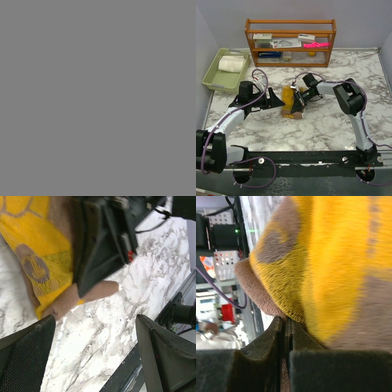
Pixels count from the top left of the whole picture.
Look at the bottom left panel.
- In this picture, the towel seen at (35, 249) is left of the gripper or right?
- Left
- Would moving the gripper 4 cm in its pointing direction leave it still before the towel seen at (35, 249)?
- Yes
